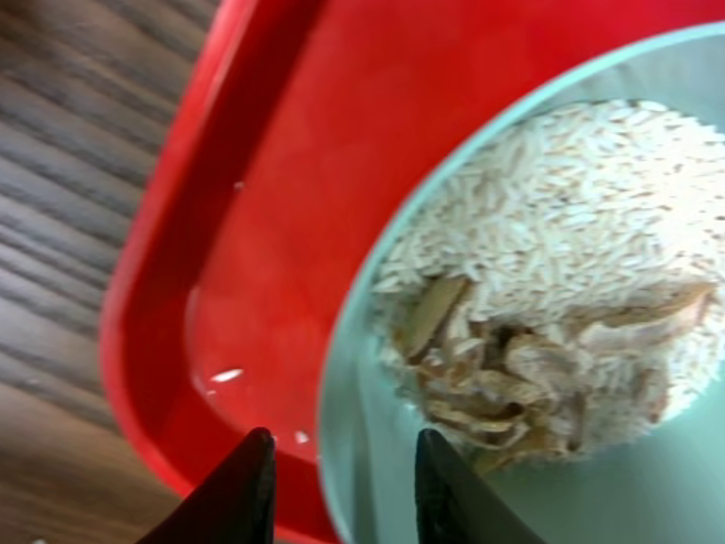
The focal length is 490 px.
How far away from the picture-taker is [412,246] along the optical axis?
107 mm

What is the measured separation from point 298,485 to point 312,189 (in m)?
0.079

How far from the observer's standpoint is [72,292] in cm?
11.6

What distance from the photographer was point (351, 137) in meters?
0.110

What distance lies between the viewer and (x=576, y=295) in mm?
117

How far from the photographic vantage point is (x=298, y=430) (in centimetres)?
13.2

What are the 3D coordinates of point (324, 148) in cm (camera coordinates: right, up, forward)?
(-0.9, 2.8, 11.0)

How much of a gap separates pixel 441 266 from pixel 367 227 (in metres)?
0.020

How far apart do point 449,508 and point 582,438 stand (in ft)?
0.267

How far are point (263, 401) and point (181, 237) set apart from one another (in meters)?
0.049

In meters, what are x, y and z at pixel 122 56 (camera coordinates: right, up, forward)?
(-0.051, 0.045, 0.102)

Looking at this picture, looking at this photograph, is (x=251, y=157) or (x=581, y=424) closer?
(x=251, y=157)

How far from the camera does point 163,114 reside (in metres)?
0.106

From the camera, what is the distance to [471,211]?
4.18 inches

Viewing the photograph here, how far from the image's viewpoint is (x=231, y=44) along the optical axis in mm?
90

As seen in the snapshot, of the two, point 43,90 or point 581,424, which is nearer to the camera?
point 43,90

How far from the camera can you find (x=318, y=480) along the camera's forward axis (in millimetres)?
135

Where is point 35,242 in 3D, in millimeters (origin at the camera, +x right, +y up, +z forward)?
(-76, 7, 111)

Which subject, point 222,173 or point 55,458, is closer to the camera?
point 222,173

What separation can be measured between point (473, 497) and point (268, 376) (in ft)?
0.232
